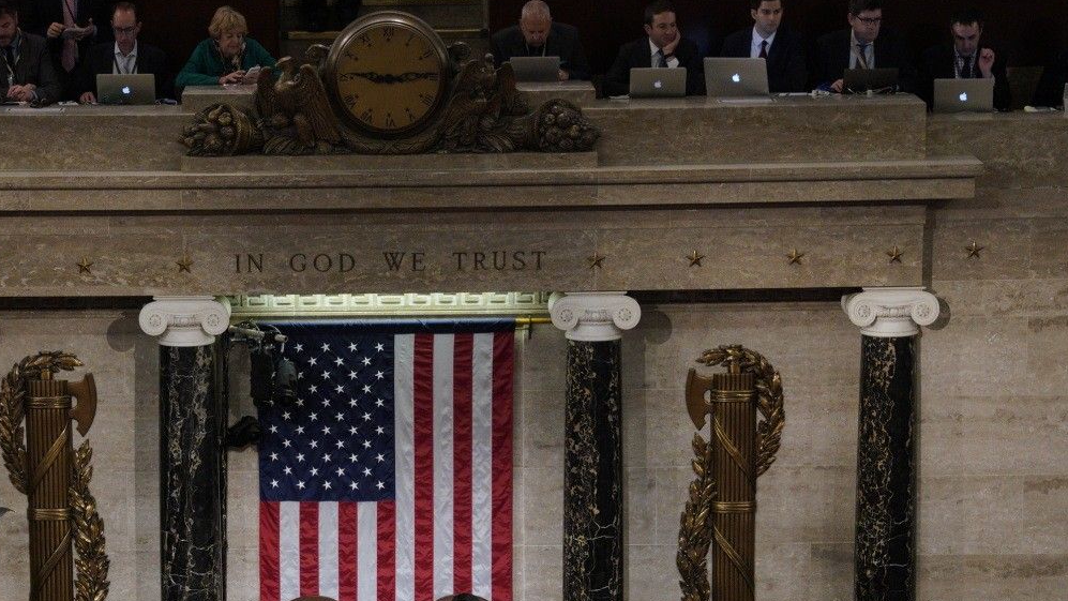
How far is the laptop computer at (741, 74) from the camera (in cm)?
1458.6
